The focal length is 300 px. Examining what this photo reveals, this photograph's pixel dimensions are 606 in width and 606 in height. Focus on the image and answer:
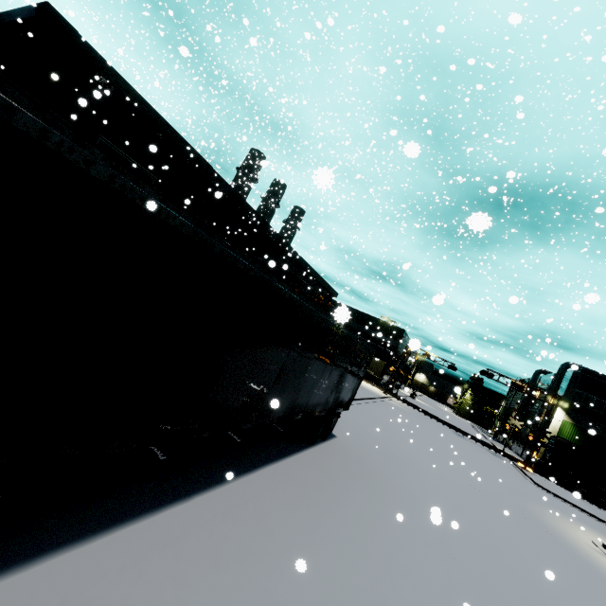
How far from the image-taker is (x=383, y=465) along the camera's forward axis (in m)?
12.0

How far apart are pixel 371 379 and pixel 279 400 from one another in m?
45.6

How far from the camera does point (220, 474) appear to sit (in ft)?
20.5

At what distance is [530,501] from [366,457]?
15.6m

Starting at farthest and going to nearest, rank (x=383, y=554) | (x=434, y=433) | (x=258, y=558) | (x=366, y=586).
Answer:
(x=434, y=433)
(x=383, y=554)
(x=366, y=586)
(x=258, y=558)

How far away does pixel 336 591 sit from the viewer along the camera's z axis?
4762mm

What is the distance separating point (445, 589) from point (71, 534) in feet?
22.7

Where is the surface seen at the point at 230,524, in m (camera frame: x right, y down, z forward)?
(-1.21, 3.70, 5.07)

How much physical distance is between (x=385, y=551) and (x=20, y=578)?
627 centimetres

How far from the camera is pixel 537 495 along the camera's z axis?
2277 centimetres

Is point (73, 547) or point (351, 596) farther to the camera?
point (351, 596)

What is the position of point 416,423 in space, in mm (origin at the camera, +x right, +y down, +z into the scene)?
(10981, 11717, 29406)

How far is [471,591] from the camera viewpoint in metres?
6.55

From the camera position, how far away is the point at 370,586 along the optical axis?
5.23m

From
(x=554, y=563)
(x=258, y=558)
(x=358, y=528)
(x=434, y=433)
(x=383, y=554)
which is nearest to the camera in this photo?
(x=258, y=558)

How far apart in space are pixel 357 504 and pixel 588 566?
1211 cm

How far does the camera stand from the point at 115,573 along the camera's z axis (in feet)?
11.4

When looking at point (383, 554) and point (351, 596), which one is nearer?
point (351, 596)

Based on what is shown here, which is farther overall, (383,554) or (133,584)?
(383,554)

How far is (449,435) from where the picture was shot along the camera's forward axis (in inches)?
1325

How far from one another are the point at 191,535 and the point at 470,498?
1374 centimetres

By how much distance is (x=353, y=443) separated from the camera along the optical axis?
42.6 feet

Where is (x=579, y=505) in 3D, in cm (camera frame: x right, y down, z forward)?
(2479, 1810, 2712)
